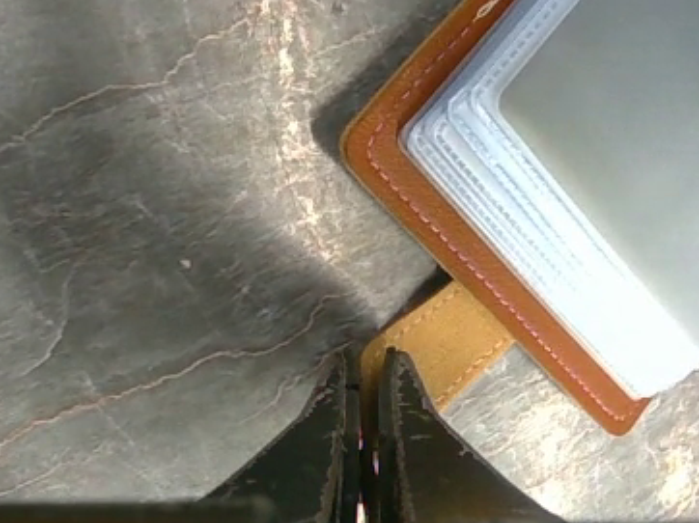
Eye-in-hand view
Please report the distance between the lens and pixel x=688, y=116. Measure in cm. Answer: 14.4 cm.
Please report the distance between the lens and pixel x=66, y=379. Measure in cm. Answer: 13.2 cm.
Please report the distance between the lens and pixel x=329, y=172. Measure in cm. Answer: 13.5 cm.
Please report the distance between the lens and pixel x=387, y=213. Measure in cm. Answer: 14.2 cm.
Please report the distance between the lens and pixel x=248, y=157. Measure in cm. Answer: 12.9 cm.
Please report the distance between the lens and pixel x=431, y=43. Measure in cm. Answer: 13.0 cm.
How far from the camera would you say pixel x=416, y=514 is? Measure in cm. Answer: 7.4 cm.
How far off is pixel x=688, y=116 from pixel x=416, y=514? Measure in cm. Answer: 10.6 cm.
